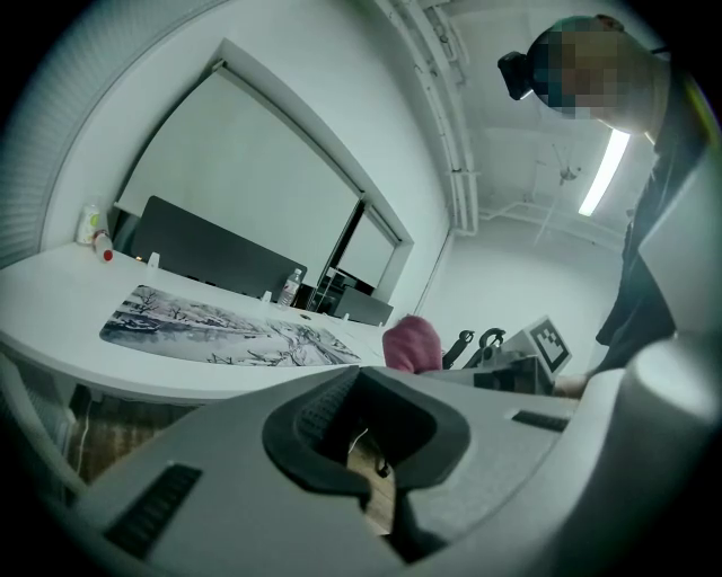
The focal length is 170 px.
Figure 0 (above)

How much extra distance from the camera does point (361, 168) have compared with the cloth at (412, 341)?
about 0.89 metres
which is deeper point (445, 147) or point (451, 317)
point (451, 317)
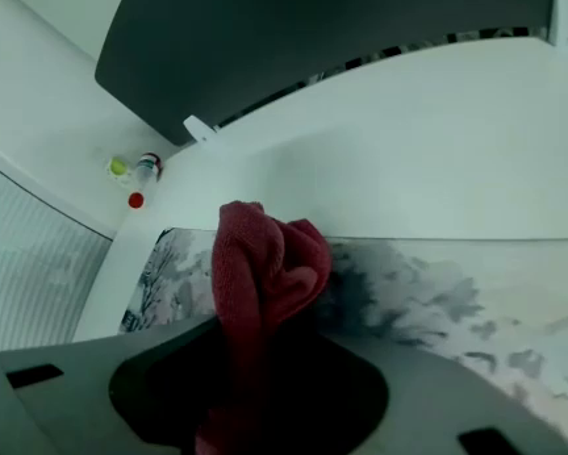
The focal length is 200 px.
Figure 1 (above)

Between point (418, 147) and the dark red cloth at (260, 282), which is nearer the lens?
the dark red cloth at (260, 282)
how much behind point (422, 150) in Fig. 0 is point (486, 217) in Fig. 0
about 0.94 metres
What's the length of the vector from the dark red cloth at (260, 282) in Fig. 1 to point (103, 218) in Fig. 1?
about 0.61 metres
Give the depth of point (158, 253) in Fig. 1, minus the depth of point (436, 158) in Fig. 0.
-1.53 metres
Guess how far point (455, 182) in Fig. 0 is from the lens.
about 1.89 metres
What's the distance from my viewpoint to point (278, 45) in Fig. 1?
about 0.17 metres
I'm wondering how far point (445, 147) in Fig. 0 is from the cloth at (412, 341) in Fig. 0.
about 2.25 metres
